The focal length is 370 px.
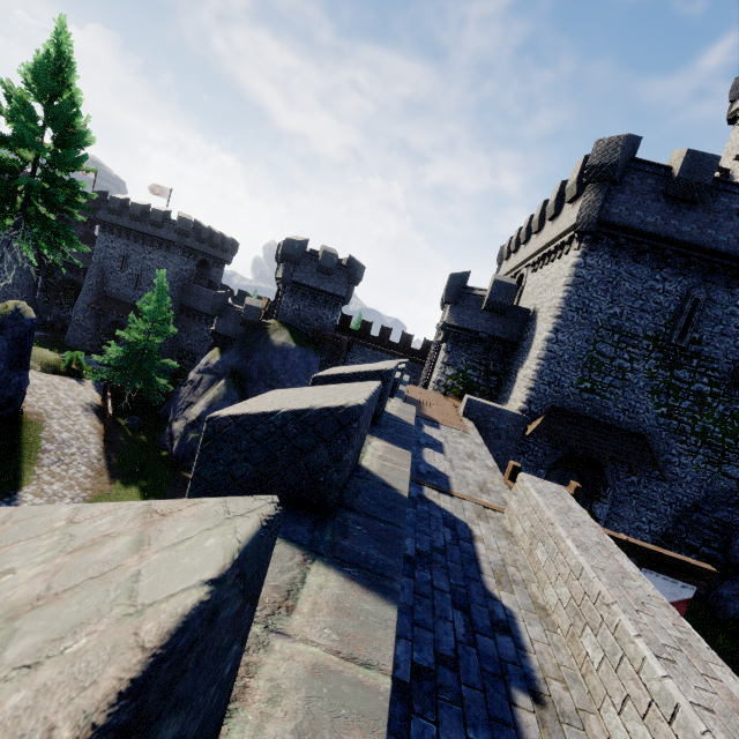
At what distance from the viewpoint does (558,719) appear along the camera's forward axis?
12.4 feet

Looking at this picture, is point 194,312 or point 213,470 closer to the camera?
point 213,470

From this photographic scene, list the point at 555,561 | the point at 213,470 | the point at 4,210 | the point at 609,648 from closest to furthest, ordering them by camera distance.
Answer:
the point at 213,470 → the point at 609,648 → the point at 555,561 → the point at 4,210

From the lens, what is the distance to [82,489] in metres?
19.4

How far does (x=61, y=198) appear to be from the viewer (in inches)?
643

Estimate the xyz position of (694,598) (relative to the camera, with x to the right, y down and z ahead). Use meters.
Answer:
(14.35, 10.12, 16.31)

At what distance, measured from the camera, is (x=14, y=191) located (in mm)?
15906

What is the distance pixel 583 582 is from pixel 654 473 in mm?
16526

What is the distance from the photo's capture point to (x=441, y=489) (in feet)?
28.2

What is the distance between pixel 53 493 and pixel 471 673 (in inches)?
885

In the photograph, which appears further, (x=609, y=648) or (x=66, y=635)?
(x=609, y=648)

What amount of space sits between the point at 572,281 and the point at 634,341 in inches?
154

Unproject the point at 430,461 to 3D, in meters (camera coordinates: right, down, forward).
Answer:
(1.70, 2.58, 10.37)

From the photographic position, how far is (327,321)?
32.3m

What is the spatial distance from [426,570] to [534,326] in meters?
17.5

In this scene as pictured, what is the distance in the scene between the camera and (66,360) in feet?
96.7

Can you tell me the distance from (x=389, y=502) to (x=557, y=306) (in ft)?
56.3

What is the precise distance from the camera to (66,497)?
18.6m

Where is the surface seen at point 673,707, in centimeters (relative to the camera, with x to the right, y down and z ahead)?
(260, 289, 316)

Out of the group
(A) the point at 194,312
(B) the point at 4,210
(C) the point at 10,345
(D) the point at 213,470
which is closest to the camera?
(D) the point at 213,470

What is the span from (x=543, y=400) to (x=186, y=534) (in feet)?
62.3

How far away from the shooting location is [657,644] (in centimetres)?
375

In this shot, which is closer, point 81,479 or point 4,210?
point 4,210
